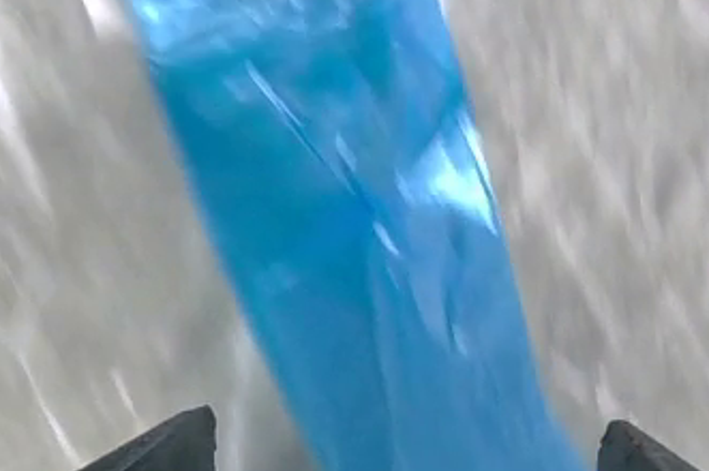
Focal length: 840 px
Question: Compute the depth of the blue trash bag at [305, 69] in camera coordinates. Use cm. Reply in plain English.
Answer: 30.5 cm.

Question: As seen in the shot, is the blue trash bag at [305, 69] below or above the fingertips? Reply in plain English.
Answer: The blue trash bag at [305, 69] appears above the fingertips in the shot.

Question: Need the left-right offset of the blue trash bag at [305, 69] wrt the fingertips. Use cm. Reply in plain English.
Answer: From here, 4.5 cm to the left.

